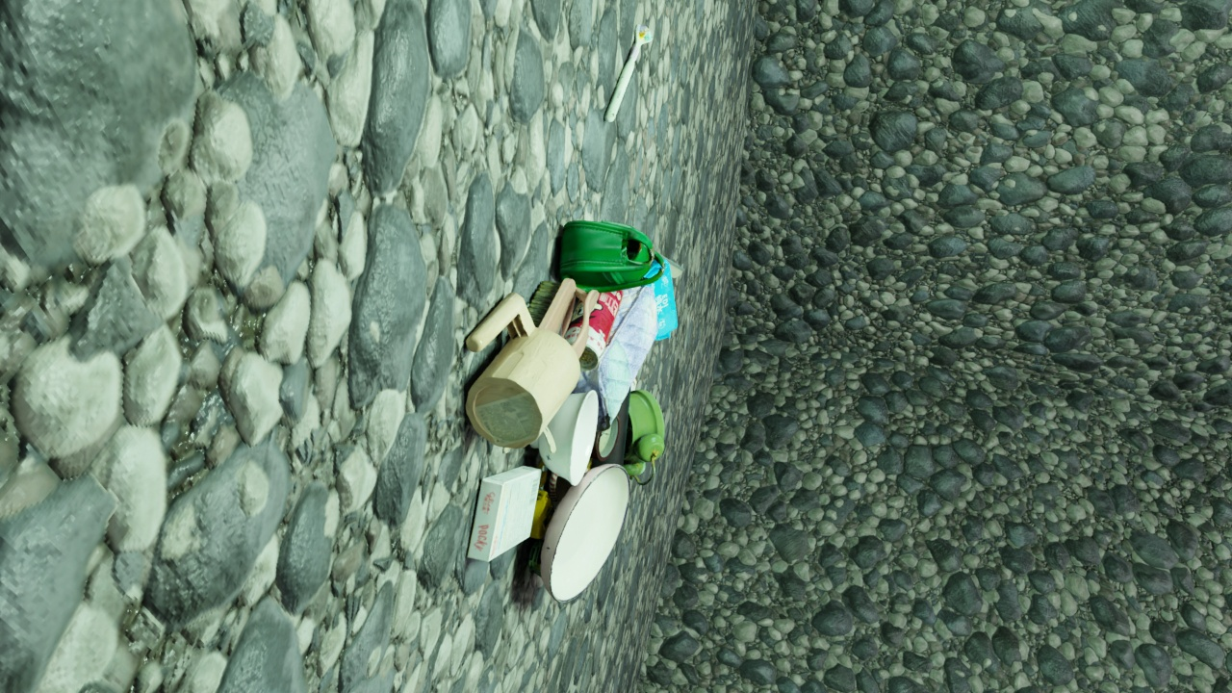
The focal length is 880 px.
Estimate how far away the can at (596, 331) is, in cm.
113.3
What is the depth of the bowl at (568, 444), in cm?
108.7
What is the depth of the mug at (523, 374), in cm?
85.9
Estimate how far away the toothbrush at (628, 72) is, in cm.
120.0
